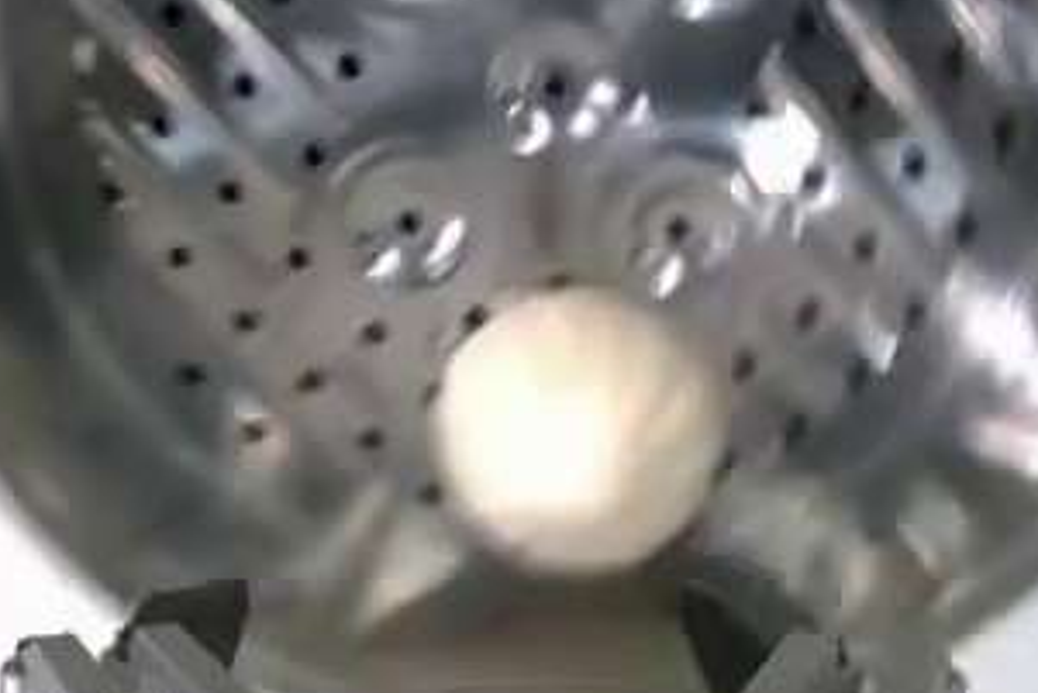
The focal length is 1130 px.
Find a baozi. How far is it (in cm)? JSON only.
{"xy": [574, 422], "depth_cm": 29.2}
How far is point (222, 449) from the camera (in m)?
0.315
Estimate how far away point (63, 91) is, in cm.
28.8
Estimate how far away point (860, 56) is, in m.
0.303
